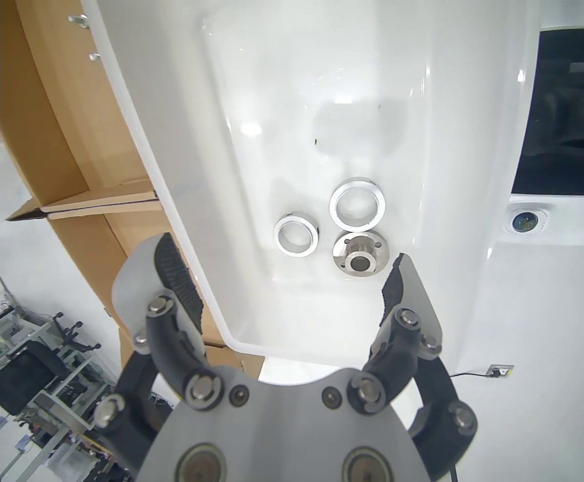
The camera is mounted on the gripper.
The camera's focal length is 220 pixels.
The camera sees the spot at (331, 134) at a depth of 0.186m.
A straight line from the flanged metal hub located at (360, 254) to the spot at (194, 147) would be 0.177m long.
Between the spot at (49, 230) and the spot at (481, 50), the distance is 2.548m.
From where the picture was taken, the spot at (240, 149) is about 0.214m away.
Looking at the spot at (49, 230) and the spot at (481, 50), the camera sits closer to the spot at (481, 50).
